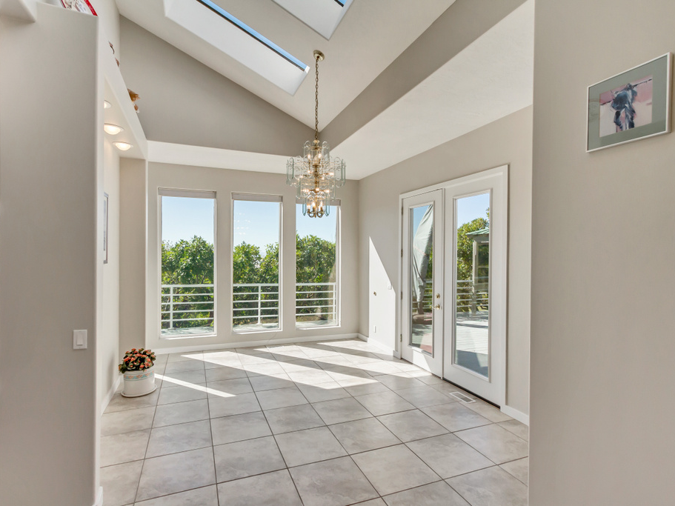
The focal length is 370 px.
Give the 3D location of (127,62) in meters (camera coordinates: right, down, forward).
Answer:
(-2.30, -2.08, 3.95)

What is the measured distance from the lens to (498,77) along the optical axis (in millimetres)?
2590

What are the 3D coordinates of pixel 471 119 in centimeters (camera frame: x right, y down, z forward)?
(121, -120, 334)

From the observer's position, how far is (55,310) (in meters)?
1.87

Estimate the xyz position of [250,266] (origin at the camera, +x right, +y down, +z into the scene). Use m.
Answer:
(-1.34, 0.20, 5.56)

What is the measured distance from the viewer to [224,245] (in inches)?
210

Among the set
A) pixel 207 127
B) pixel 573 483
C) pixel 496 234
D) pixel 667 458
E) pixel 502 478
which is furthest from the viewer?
pixel 207 127

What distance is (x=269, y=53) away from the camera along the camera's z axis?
382 centimetres

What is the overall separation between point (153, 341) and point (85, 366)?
338 cm

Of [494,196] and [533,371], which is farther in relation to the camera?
[494,196]

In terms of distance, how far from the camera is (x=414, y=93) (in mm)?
2880

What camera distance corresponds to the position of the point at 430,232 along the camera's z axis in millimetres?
4356

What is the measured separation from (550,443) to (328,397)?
7.13 ft

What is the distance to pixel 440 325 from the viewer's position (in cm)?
415

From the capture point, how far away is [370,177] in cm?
577

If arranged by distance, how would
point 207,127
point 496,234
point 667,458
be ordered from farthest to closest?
point 207,127 → point 496,234 → point 667,458

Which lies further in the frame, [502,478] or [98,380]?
[502,478]

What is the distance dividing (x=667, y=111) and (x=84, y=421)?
294 cm

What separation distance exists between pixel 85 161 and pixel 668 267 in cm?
267

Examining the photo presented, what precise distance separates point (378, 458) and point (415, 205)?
2.98m

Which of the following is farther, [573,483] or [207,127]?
[207,127]

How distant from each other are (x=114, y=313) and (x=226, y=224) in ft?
6.69

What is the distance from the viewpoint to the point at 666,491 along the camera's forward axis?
1357mm
